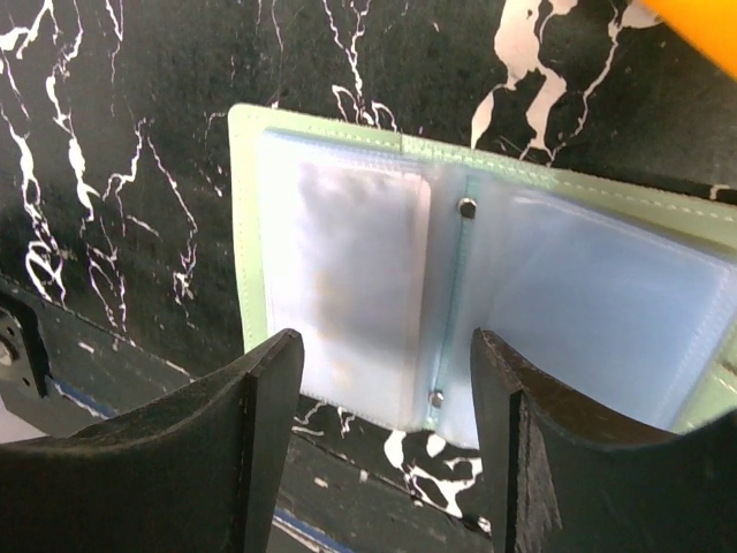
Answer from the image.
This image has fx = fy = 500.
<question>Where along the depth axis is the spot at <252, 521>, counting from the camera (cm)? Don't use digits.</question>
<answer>Ten centimetres</answer>
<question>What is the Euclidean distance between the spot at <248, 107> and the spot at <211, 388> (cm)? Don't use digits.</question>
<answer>Ten centimetres</answer>
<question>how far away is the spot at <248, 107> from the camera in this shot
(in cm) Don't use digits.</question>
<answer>Sixteen centimetres</answer>
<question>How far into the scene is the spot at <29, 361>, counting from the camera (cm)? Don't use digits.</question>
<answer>Thirty centimetres</answer>
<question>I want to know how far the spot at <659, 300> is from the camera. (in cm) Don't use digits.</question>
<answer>Twelve centimetres</answer>
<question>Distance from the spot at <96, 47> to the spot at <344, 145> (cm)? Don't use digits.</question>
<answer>Ten centimetres</answer>
